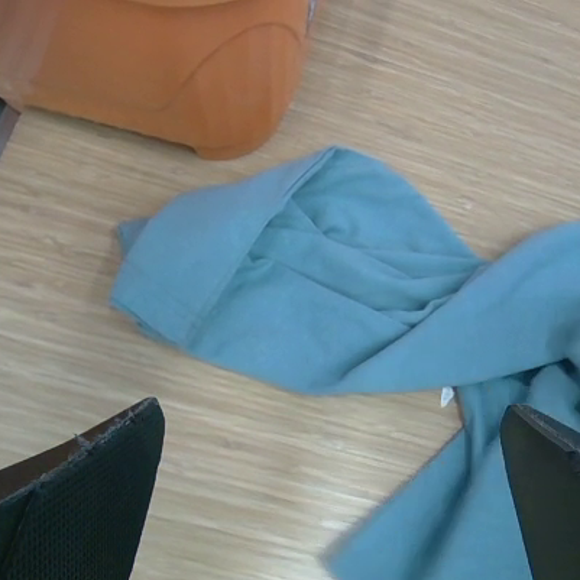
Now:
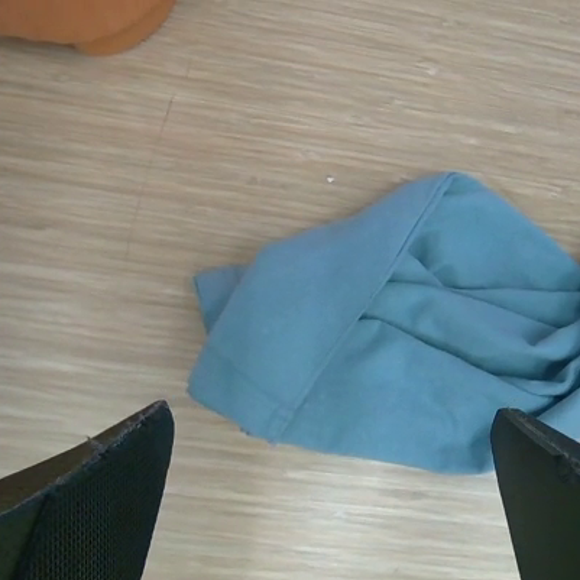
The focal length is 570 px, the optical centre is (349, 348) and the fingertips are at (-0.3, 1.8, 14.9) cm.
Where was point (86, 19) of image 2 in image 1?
[200, 131]
